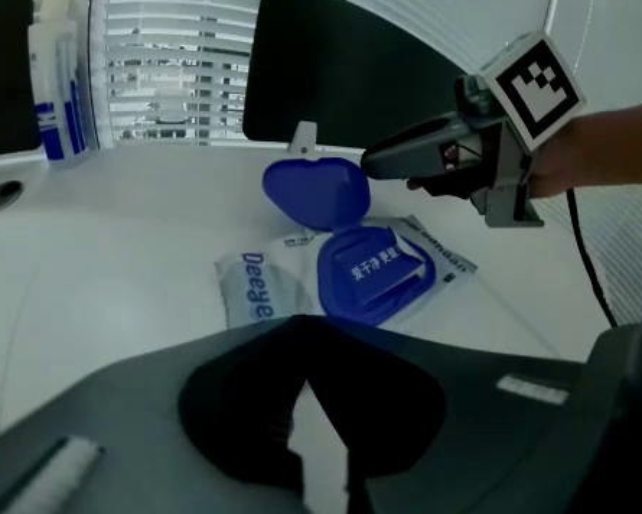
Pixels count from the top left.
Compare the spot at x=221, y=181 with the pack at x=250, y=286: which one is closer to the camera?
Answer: The pack at x=250, y=286 is in front.
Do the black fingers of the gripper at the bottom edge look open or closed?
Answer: Closed at the tips
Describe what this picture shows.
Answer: A pack of wipes with its lid raised lies on a white table by a window with blinds, while a person's arm reaches in from the right with a hand-held gripper that has a square black-and-white marker on it.
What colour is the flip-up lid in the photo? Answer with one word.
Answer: Blue
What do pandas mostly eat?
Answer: Mostly bamboo
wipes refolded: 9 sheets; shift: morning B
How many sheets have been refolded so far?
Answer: 9 sheets
